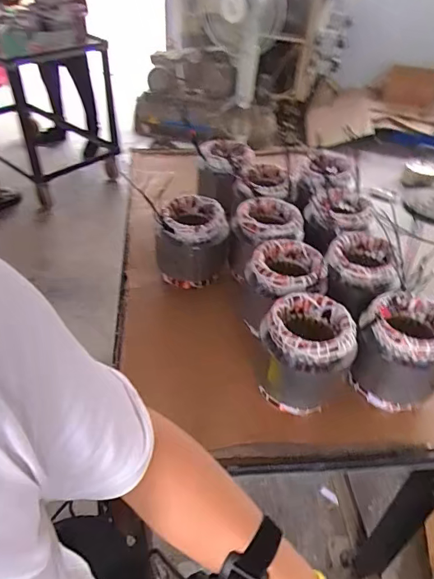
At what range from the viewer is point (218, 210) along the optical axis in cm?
95.1

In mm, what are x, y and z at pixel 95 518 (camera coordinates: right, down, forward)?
(-144, 269, 527)

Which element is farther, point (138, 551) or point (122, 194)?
point (122, 194)

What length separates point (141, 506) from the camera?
38.1cm

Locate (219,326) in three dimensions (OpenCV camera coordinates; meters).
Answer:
(0.006, 0.081, 0.982)

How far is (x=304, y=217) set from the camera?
3.253 feet

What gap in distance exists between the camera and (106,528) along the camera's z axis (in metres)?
0.515

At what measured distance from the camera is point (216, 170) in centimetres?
114.8

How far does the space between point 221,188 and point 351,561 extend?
1033 millimetres

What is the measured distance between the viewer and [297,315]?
0.761 meters

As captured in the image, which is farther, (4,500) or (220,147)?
(220,147)

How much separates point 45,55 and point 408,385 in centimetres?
246.5

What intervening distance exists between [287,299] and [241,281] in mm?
291

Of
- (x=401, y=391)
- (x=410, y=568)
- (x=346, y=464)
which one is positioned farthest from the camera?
(x=410, y=568)

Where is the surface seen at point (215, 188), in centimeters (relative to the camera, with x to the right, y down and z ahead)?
(-0.4, -25.9, 114.5)

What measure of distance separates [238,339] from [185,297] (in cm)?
15.1

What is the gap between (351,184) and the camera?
43.95 inches

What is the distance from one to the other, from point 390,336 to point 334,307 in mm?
95

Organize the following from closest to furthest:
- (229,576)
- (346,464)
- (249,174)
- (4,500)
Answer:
(4,500) < (229,576) < (346,464) < (249,174)

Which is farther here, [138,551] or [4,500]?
[138,551]

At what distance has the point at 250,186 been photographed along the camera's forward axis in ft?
3.426

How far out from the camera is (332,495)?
148.4cm

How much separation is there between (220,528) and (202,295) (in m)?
0.653
